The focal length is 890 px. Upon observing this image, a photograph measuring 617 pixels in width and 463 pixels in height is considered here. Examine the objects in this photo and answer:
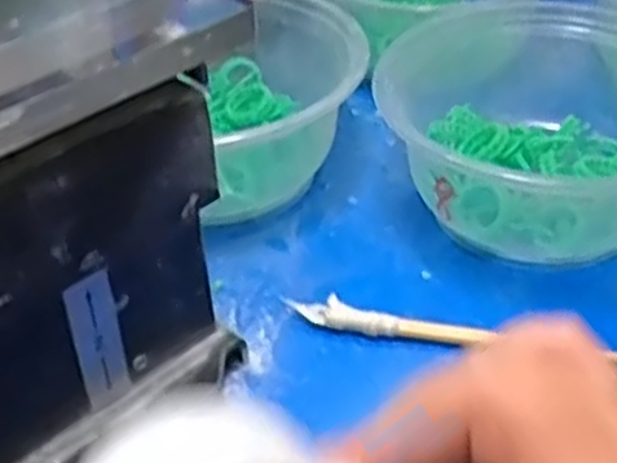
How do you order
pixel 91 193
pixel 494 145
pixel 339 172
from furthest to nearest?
pixel 339 172
pixel 494 145
pixel 91 193

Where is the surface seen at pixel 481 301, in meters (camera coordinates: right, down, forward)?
(0.066, 0.027, 0.339)

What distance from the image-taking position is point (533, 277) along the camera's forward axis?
346 mm

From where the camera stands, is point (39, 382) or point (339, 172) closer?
point (39, 382)

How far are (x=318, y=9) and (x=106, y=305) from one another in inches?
7.50

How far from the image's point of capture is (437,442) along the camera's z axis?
19.4 centimetres

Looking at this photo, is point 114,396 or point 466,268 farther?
point 466,268

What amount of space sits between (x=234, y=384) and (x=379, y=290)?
0.069 m

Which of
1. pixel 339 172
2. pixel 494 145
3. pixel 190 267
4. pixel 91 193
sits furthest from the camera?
pixel 339 172

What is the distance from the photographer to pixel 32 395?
26.2 cm

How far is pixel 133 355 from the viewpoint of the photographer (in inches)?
11.24

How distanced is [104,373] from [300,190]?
138 millimetres

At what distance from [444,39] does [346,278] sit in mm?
122

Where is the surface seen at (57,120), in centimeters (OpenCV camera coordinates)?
(-5.3, -2.3, 19.1)

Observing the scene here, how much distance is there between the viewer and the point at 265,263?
14.10 inches

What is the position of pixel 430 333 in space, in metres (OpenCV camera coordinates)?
(0.043, 0.036, 0.317)

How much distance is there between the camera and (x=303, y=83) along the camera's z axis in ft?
1.342

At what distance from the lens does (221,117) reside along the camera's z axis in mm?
401

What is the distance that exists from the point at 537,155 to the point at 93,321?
0.620ft

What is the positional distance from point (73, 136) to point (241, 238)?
0.473ft

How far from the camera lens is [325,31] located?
396 mm

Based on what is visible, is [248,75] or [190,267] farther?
[248,75]

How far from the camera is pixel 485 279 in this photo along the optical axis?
0.348 meters
